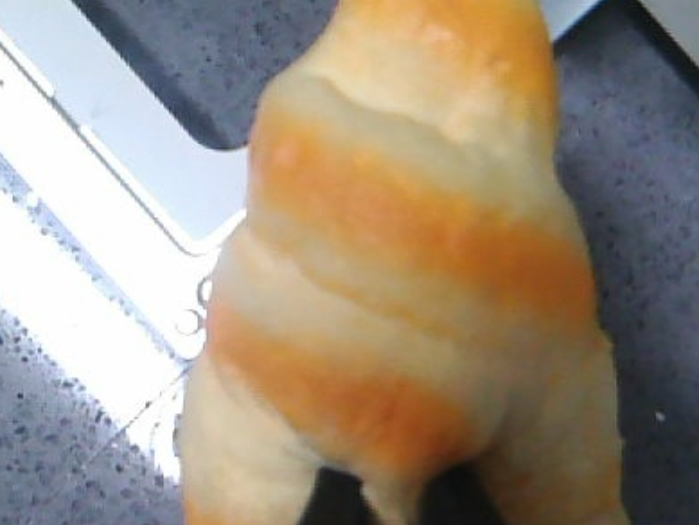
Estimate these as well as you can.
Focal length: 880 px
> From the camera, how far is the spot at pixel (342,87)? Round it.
About 0.12 metres
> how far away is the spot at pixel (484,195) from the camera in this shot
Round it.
About 0.12 metres
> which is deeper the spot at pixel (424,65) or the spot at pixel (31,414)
The spot at pixel (31,414)
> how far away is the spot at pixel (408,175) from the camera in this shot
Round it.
About 0.12 metres
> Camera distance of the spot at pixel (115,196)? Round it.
About 0.23 metres
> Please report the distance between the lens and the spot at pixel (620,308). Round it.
About 0.27 metres
